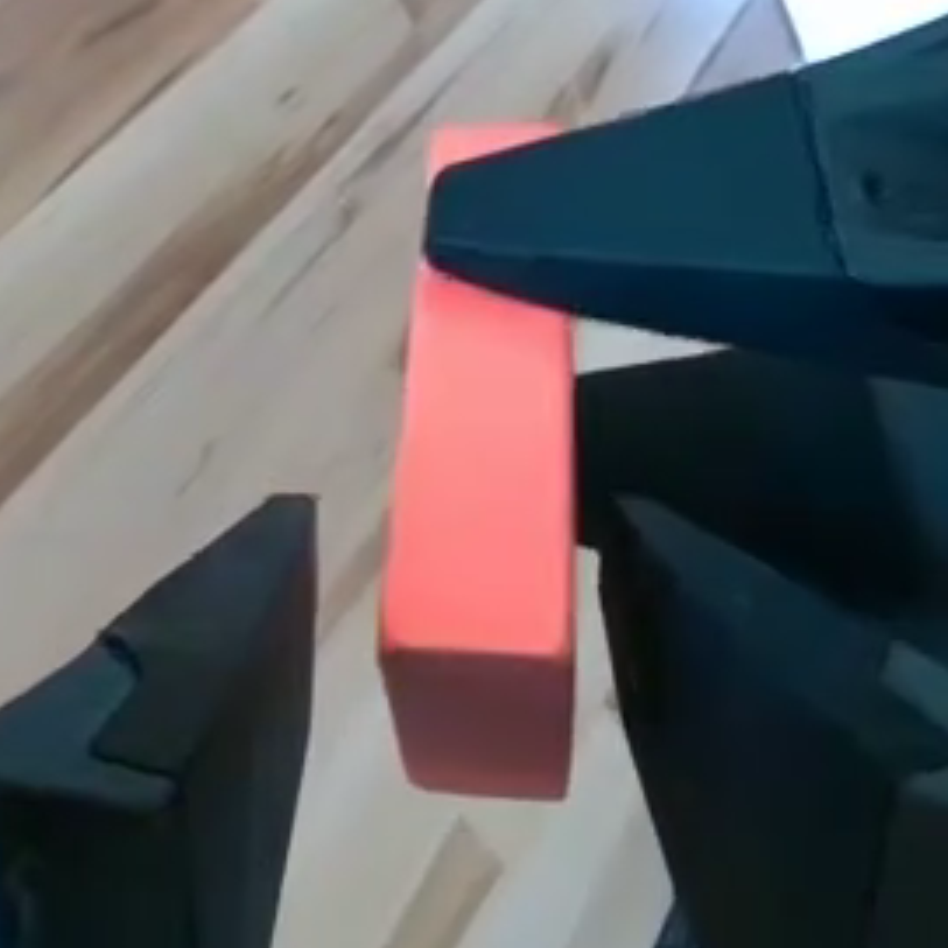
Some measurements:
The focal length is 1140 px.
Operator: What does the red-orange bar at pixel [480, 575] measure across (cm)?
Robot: about 1.4 centimetres
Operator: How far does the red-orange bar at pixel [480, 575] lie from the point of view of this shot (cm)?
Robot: about 8.7 centimetres
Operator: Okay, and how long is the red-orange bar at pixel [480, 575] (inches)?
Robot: about 1.8 inches
